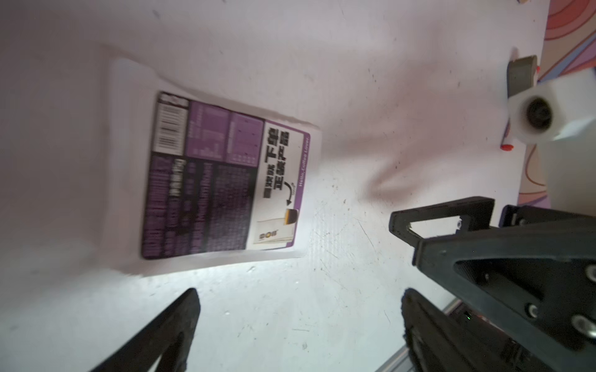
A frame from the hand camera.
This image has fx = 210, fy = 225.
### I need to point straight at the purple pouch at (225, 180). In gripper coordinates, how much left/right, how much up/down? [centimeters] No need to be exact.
5 centimeters left, 3 centimeters up

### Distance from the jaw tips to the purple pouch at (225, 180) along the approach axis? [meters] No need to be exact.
0.05 meters

